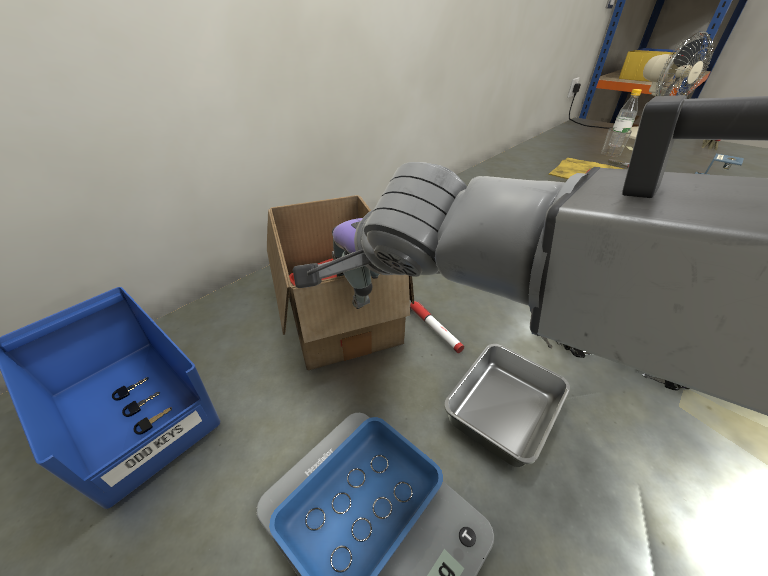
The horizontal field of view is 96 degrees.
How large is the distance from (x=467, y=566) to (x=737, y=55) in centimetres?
324.7

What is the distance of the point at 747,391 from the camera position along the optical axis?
140 mm

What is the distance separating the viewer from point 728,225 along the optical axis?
0.12 meters

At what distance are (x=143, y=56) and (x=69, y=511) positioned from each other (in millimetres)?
601

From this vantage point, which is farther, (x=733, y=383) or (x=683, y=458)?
(x=683, y=458)

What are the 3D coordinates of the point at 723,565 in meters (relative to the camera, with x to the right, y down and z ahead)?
(0.356, 0.291, 0.363)

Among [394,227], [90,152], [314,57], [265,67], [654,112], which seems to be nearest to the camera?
[654,112]

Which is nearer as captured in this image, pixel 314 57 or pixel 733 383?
pixel 733 383

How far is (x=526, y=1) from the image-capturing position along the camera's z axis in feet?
3.80

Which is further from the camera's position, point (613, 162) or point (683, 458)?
point (613, 162)

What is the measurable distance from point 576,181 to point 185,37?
0.63m

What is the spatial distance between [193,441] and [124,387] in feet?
0.53

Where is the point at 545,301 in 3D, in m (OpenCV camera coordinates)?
(0.084, 0.007, 0.180)

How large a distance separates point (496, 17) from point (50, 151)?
3.933 feet

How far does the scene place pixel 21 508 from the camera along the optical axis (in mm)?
400

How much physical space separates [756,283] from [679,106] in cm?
7.2

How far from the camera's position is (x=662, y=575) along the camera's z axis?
0.36m

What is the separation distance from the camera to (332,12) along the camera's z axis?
0.68 metres

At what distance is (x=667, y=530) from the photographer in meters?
0.39

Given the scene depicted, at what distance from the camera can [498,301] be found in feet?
2.27

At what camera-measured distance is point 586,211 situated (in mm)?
150

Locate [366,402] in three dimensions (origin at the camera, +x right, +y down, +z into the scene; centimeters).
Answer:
(-2.6, 16.9, 51.2)

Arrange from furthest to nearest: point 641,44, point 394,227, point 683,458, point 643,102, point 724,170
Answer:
point 643,102
point 641,44
point 724,170
point 683,458
point 394,227
